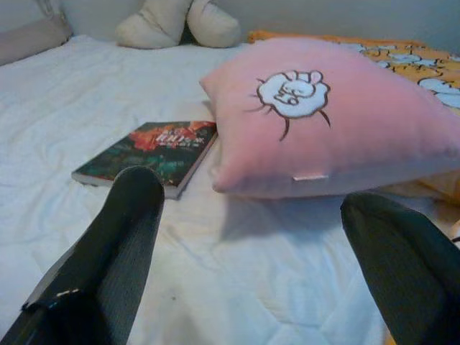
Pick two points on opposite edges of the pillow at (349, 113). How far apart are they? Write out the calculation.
Physical span ≈ 23.4 cm
Endpoints: (216, 122), (445, 107)
Apparent span = √((445 - 216)² + (122 - 107)²) = 229 px
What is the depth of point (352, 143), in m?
0.261
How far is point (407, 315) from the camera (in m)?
0.071
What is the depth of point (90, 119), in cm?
52.3
